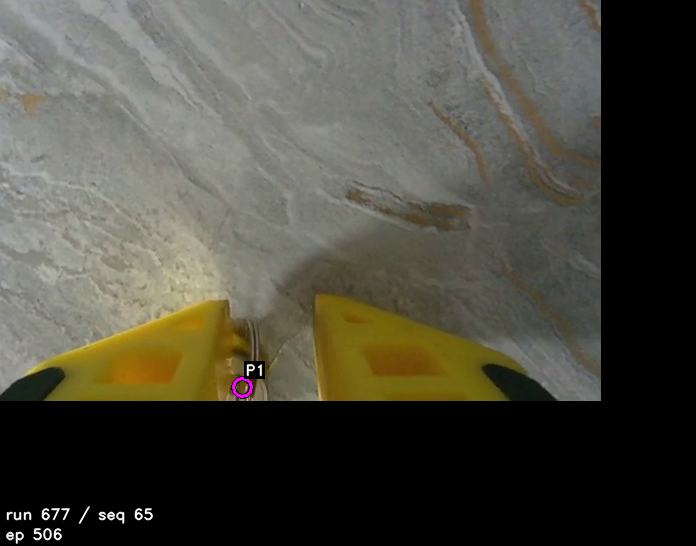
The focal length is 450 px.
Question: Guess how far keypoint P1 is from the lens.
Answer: approximately 9.9 centimeters

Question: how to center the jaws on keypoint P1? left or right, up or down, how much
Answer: left 0.7 centimeters, down 1.8 centimeters

